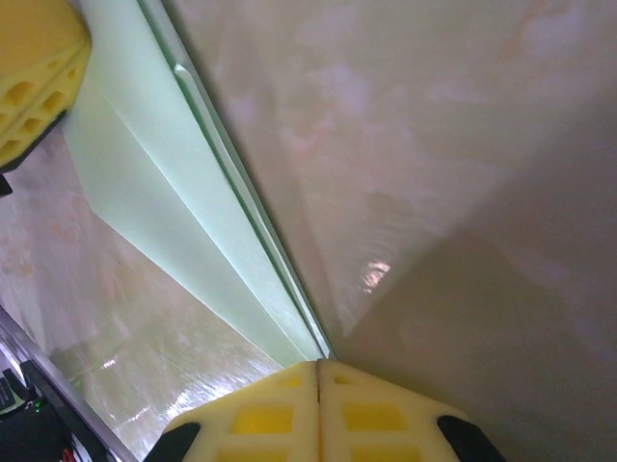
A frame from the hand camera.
<question>Distance from the point at [578, 216] to the point at [161, 285]? (in millimetres)</question>
<answer>133 millimeters</answer>
<question>Depth of the point at [82, 36] from the viewer? (in millimetres)</question>
<answer>118 millimeters</answer>
<question>Which one is less deep in the scene, the point at [101, 137] or the point at [578, 216]?</question>
<answer>the point at [578, 216]</answer>
<question>Would you say the point at [161, 285] or the point at [301, 423] is farther from the camera?</question>
<answer>the point at [161, 285]</answer>
<question>Using depth, how far is the point at [301, 423] from the point at [82, 36]? (in millimetres)</question>
<answer>131 millimeters</answer>
<question>Find the depth of the point at [63, 16]. (in millimetres)</question>
<answer>114 millimeters</answer>
